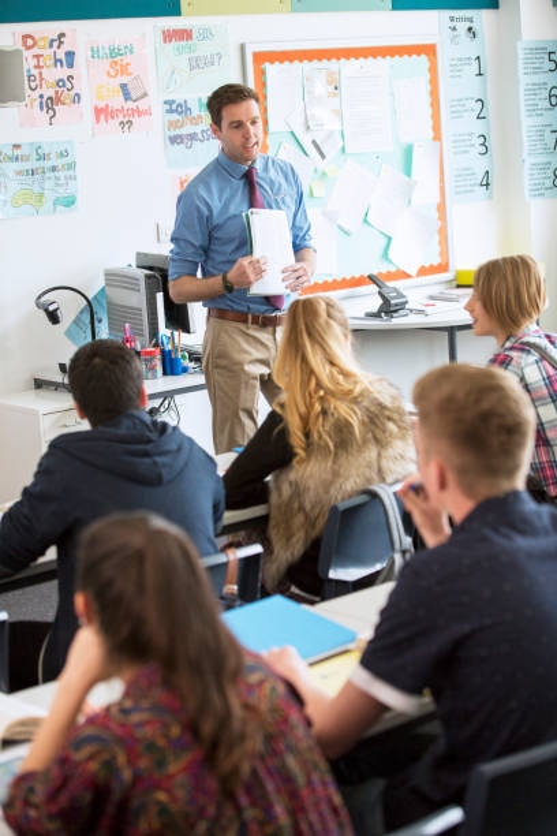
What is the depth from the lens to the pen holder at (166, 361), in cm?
480.9
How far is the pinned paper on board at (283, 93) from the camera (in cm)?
553.9
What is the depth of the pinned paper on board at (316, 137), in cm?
570.7
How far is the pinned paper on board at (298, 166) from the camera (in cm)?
565.2
